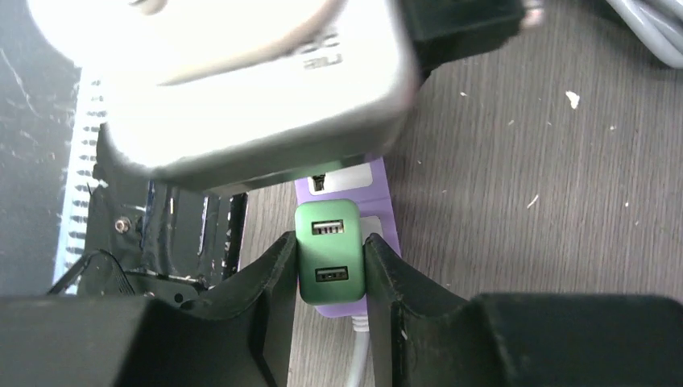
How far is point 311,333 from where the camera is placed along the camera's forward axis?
8.71 inches

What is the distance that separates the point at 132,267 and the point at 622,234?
0.306 metres

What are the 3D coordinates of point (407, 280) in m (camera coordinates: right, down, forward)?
(0.018, 0.022, 0.091)

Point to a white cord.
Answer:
(358,355)

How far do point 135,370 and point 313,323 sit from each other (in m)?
0.194

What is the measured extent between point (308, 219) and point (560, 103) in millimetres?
172

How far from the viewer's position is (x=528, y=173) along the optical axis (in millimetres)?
206

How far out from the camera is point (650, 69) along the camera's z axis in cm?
19.8

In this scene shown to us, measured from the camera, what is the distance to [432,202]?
213mm

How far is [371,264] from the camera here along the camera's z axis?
119mm

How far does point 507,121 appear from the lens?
20.8 cm

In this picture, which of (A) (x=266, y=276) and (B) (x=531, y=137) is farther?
(B) (x=531, y=137)

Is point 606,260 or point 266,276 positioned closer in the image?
point 266,276

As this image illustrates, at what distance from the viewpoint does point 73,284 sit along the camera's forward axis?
23.4 cm

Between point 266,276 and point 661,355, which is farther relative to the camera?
point 266,276

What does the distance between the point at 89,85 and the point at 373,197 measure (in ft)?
0.721

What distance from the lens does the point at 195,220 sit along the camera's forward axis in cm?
23.4

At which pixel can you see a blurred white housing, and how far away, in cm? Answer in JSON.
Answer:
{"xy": [242, 89], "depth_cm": 4.1}

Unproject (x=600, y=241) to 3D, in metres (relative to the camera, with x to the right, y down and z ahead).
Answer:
(0.152, 0.025, 0.199)
